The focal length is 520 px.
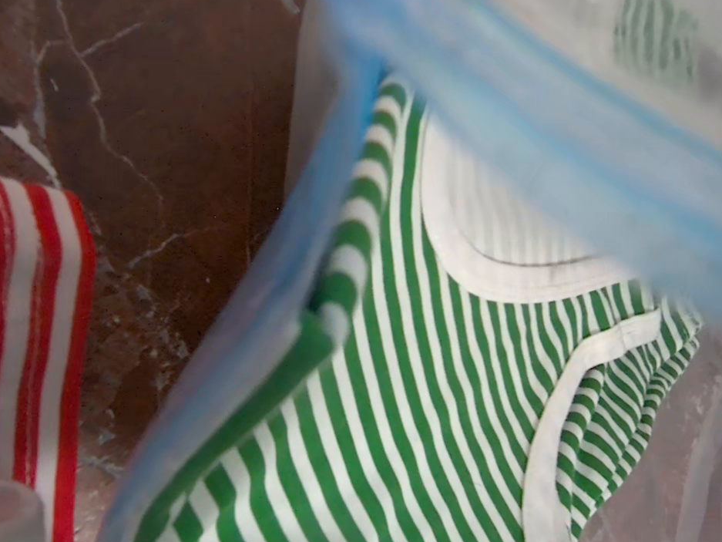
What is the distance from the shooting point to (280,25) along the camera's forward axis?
0.14 m

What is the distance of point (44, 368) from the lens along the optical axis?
100 millimetres

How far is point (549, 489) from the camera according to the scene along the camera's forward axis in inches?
8.35

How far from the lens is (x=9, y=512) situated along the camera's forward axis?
88 mm

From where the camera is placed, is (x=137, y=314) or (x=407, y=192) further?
(x=407, y=192)

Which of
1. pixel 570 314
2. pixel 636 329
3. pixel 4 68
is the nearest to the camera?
pixel 4 68

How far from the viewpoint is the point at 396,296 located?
0.16 m

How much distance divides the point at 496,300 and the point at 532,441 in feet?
0.19

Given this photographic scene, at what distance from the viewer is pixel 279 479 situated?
0.14 m

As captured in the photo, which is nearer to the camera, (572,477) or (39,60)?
(39,60)

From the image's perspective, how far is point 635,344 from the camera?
0.26 m

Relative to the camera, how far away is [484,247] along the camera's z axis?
7.26 inches

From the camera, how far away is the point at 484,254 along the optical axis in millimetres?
185

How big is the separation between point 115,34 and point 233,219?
4.9cm

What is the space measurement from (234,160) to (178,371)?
0.178 ft

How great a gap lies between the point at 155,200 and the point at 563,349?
0.17 m

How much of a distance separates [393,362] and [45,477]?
3.88 inches

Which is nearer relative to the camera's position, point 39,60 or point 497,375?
point 39,60

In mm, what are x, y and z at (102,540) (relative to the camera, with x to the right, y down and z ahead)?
(-64, 62, 117)

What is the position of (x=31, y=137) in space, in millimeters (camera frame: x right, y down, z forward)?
(-72, -27, 106)

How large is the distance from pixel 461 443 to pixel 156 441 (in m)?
0.11

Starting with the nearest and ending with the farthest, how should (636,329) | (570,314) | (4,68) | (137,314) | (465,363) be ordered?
(4,68), (137,314), (465,363), (570,314), (636,329)

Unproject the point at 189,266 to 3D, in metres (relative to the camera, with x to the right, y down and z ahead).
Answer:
(-0.045, -0.001, 0.130)
